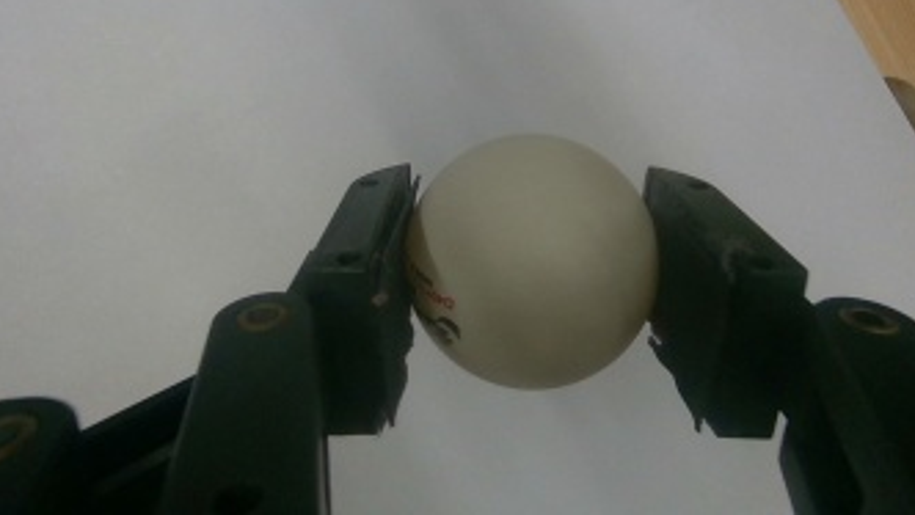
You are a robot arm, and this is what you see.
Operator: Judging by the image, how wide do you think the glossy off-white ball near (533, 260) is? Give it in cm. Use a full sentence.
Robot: The glossy off-white ball near (533, 260) has a width of 3.6 centimetres.
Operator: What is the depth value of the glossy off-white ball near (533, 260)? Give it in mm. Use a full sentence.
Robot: The glossy off-white ball near (533, 260) appears at a camera distance of 82 millimetres.
